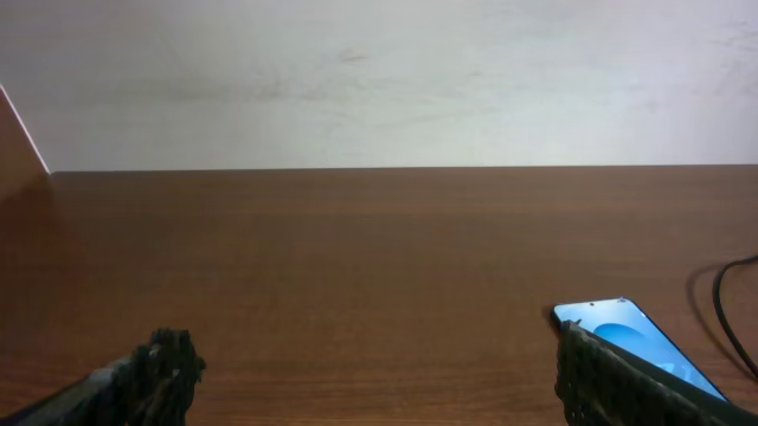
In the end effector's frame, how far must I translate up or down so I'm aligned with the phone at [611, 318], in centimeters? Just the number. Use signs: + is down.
14.9
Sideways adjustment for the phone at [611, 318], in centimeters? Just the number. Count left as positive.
-19.5
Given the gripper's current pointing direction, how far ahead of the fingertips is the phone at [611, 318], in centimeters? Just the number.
17.9
